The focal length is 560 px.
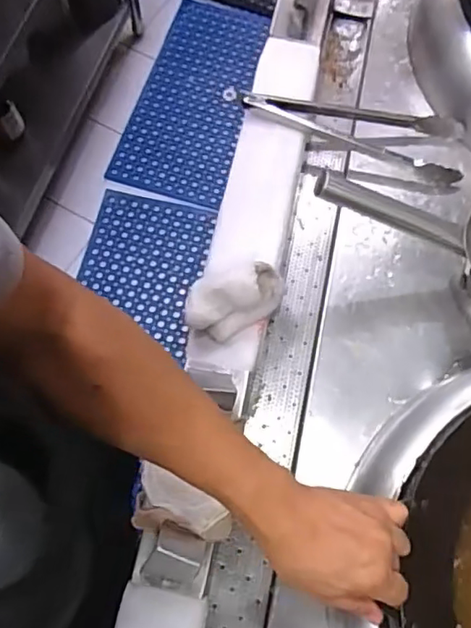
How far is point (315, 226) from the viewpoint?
81.4cm

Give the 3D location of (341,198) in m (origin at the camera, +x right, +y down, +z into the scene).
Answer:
(0.121, -0.131, 0.647)

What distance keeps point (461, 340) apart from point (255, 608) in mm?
428

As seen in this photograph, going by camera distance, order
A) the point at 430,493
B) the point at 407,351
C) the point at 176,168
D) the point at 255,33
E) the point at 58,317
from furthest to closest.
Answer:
the point at 255,33 → the point at 176,168 → the point at 407,351 → the point at 430,493 → the point at 58,317

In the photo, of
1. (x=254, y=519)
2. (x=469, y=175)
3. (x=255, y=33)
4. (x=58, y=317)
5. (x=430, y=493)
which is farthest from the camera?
(x=255, y=33)

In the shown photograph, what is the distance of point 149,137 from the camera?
5.973ft

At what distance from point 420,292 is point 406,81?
1.263 feet

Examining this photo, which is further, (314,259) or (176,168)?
(176,168)

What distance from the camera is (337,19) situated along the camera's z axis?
38.17 inches

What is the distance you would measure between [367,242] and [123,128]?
1287mm

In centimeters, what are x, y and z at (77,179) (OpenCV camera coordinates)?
(-48.9, -41.6, 177.0)

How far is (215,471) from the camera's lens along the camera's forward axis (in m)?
0.415

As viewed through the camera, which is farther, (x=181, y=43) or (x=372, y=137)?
(x=181, y=43)

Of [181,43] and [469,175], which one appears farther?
[181,43]

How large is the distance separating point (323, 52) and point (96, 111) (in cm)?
108.9

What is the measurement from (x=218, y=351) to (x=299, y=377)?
119 mm

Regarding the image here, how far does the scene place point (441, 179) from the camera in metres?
0.821

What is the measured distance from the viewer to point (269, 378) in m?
0.736

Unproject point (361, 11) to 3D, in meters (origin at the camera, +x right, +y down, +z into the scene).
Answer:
(0.214, -0.512, 0.972)

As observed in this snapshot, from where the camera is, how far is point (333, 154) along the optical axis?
0.849 metres

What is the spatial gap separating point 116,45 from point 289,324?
5.081 feet

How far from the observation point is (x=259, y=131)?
818 mm

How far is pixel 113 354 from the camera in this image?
400mm
